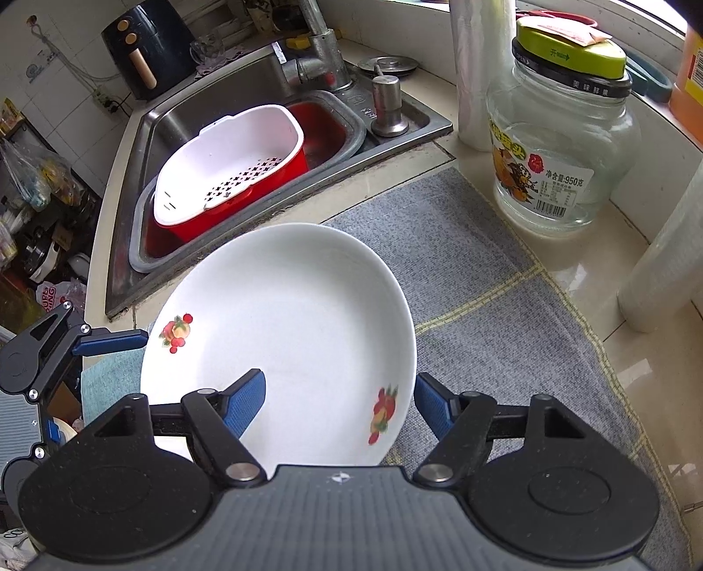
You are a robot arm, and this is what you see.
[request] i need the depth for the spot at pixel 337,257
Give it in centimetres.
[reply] 18.8
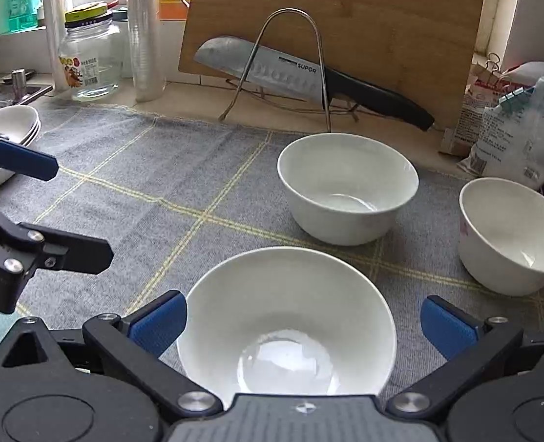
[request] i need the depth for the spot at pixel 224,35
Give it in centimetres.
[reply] 40.8
